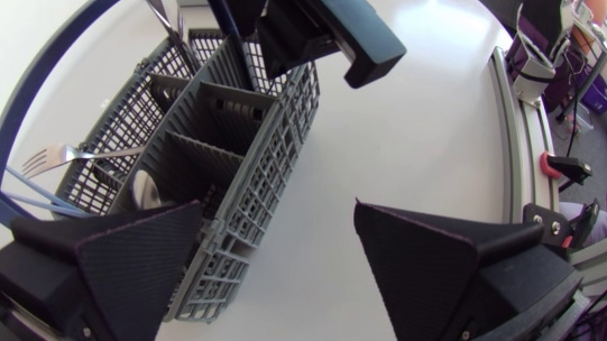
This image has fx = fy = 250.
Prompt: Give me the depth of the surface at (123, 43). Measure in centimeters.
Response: 41.4

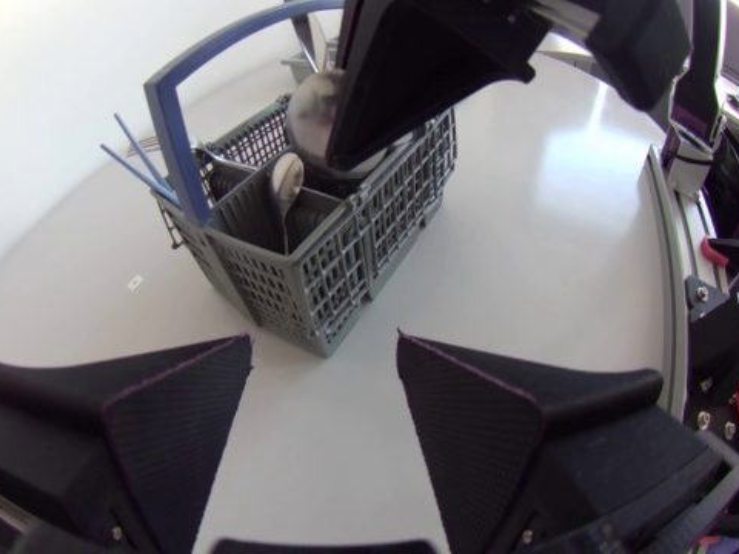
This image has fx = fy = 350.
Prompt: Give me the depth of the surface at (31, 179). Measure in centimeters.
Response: 38.5

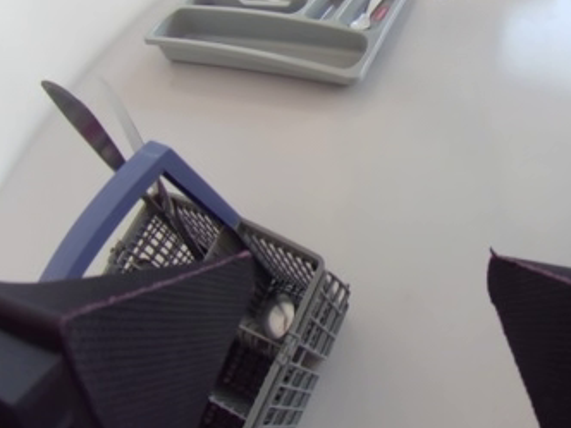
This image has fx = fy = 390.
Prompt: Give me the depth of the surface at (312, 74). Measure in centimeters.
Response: 44.8

